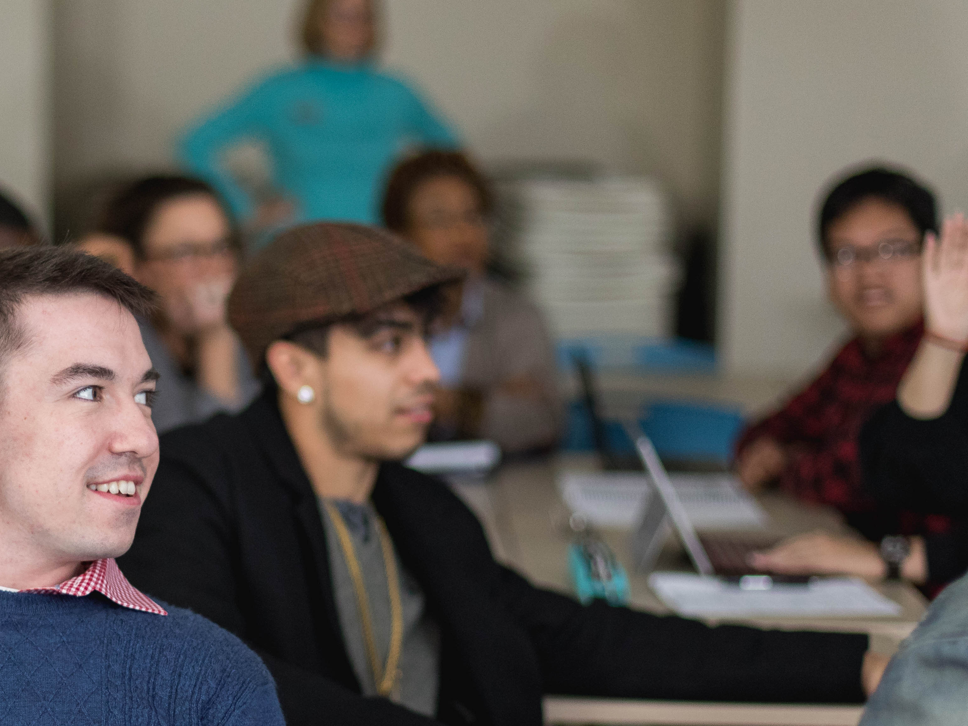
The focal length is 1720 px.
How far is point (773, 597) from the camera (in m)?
2.312
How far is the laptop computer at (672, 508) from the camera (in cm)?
251.2
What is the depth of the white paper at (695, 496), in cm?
310.5
